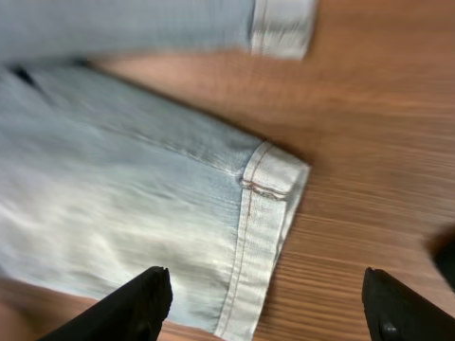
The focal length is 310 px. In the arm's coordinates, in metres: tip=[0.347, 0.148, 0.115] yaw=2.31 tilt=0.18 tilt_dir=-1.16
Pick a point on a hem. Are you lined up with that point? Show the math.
Hem: pixel (276, 173)
Spot straight below the gripper: (299, 151)
Error right in the picture ≈ -0.015 m
Error up in the picture ≈ -0.017 m
Picture right, in the arm's axes = (cos(yaw), sin(yaw)) = (cos(2.31), sin(2.31)) = (-0.674, 0.739)
Picture up, in the arm's axes = (-sin(yaw), cos(yaw)) = (-0.739, -0.674)
Move = error right × picture right + error up × picture up = -0.015 × (-0.674, 0.739) + (-0.017) × (-0.739, -0.674) = (0.023, 0.000) m
Target = tip + move = (0.347, 0.148) + (0.023, 0.000) = (0.370, 0.148) m
Distance to move = √(0.023² + 0.000²) = 0.023 m
Lined up (within 0.02 m)? 0.023 ≥ 0.02, so no
